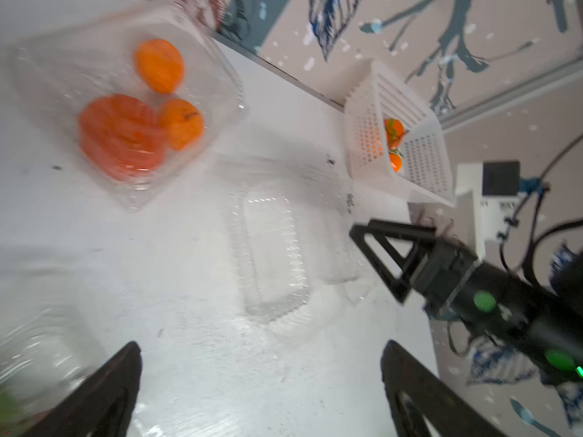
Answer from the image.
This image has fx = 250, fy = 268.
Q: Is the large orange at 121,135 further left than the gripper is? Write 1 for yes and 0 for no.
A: 1
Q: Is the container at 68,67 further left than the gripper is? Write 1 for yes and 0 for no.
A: 1
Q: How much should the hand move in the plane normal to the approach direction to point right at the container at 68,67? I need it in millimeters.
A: Aligning the claw with the container at 68,67 in gripper coordinates takes 215 millimeters left and 101 millimeters up.
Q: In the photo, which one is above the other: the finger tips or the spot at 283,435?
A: In the photo, the finger tips are above the spot at 283,435.
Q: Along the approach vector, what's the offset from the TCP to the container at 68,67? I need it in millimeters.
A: Along the tool axis, the container at 68,67 sits beyond the tool tip by 252 millimeters.
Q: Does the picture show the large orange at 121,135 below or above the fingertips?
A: The large orange at 121,135 appears above the fingertips in the picture.
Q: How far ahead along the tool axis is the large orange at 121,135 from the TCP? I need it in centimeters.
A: Moving straight along its axis, the tool tip reaches the level of the large orange at 121,135 after 17.2 centimeters.
